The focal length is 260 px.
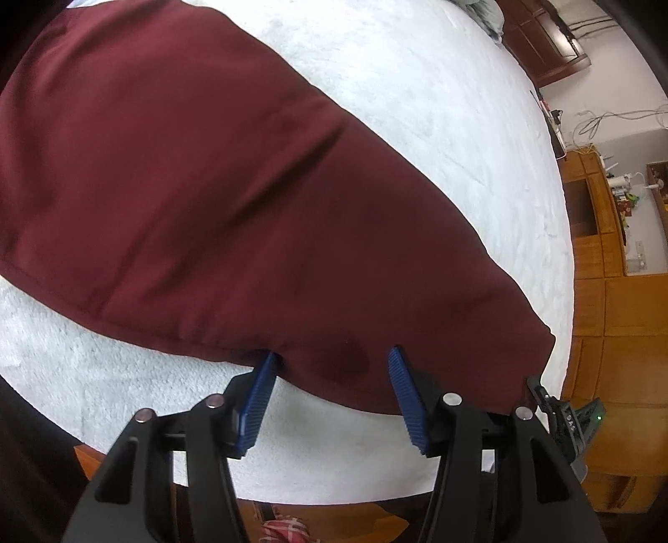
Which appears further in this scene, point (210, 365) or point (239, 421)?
point (210, 365)

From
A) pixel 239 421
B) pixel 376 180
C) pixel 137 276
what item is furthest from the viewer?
pixel 376 180

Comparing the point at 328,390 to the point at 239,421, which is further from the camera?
the point at 328,390

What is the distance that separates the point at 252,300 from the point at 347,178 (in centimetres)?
8.4

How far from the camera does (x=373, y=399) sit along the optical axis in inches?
5.44

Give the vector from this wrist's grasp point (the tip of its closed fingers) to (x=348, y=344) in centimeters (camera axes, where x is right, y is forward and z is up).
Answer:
(0.8, -0.1, 0.4)

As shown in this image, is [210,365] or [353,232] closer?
[210,365]

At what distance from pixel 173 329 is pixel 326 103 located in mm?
158

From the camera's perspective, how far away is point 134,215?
0.302 feet

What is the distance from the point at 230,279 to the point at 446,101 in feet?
1.019

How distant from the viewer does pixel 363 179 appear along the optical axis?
5.59 inches

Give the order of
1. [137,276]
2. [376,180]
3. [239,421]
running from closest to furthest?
[239,421]
[137,276]
[376,180]

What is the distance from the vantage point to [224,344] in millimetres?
109

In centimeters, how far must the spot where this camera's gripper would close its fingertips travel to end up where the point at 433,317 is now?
7.0

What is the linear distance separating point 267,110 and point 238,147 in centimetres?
3.2

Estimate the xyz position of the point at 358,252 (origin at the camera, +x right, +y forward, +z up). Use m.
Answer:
(0.014, 0.137, 0.017)

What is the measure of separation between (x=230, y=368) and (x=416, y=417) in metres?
0.086

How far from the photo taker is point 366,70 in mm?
178

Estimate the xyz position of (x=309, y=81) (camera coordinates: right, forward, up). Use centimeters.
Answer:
(-1.7, 14.6, 14.7)

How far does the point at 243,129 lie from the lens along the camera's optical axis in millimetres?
113

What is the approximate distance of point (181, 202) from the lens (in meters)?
0.099

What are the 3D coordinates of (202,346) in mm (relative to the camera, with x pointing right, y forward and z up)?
(-60, 106, -29)

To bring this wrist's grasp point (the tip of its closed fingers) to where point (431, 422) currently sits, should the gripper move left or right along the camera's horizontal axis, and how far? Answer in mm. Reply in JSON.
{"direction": "right", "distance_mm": 31}

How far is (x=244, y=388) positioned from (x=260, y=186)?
0.090 meters

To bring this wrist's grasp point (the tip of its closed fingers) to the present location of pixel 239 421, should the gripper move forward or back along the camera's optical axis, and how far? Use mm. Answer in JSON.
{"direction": "back", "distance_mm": 63}

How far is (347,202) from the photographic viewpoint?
13.7 centimetres

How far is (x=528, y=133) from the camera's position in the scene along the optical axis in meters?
0.412
